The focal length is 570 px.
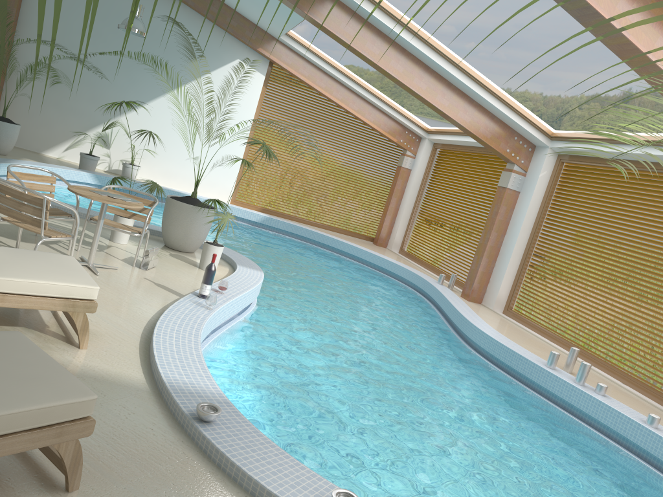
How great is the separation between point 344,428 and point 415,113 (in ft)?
56.7

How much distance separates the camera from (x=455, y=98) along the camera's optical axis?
9.76 meters

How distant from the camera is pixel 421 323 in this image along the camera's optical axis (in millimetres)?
8835

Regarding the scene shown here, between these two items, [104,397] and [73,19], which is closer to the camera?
[104,397]

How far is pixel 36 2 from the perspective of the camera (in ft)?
40.6

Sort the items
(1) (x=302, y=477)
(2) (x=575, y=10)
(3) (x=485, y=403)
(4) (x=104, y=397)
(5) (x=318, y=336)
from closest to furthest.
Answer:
(1) (x=302, y=477) < (4) (x=104, y=397) < (2) (x=575, y=10) < (3) (x=485, y=403) < (5) (x=318, y=336)

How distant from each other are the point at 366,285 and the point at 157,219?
13.5 ft

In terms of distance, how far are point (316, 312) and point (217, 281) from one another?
60.8 inches

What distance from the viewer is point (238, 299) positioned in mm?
5912

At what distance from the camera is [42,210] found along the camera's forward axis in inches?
186

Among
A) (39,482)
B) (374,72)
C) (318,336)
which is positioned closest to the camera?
(39,482)

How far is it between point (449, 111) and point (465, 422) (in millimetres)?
6038

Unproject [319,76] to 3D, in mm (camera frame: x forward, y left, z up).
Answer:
(14008, 292, 4194)

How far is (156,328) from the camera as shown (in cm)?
429

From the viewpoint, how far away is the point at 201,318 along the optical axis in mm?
4827

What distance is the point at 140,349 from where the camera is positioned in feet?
13.2

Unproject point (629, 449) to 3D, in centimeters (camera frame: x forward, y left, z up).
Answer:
(587, -305, -206)

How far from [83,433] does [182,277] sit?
3974 mm

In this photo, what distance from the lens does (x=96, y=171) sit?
12.9 meters

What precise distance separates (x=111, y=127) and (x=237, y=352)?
910cm

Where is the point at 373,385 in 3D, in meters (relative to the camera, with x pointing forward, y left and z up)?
(5.50, -0.41, -1.31)

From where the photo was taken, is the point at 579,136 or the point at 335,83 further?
the point at 335,83
